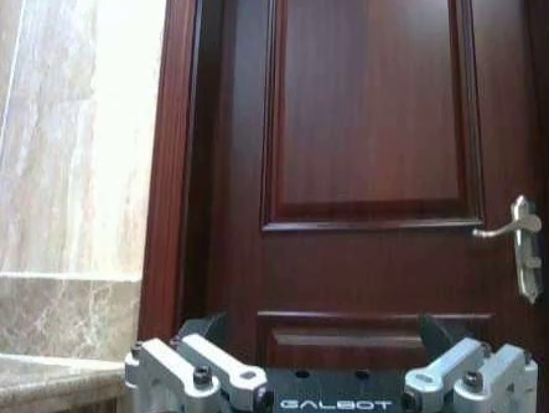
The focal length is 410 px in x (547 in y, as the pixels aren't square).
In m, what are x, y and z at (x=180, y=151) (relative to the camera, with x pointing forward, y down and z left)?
(0.798, -0.080, 0.181)

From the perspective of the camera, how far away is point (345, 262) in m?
0.79

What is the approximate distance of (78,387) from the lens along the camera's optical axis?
0.61 metres

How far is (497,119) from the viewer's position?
75.7cm

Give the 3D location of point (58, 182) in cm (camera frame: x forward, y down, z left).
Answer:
(86.5, -3.7, 44.4)

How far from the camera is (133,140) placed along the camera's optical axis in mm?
842

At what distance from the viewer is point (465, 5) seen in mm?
811

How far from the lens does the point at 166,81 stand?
0.83 m

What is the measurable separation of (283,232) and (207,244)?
160 millimetres

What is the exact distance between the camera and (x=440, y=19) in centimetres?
82.1

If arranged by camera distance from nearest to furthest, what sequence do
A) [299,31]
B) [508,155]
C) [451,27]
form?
[508,155] < [451,27] < [299,31]

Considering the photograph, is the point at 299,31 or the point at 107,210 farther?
the point at 299,31

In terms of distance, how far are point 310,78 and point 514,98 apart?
413mm

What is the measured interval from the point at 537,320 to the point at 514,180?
0.19 m

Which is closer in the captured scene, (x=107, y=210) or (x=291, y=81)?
(x=107, y=210)

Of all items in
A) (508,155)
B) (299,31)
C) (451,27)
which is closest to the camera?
(508,155)

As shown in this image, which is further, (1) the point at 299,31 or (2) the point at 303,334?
(1) the point at 299,31

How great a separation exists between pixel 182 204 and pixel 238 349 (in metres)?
0.24

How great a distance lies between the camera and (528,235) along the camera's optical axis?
2.267 feet

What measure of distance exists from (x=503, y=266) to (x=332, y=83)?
433 mm

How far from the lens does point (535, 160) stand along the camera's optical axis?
72.6 centimetres

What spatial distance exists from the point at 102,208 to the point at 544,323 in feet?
2.76

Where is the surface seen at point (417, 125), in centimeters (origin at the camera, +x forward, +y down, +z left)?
(79.8, -12.2, -28.9)
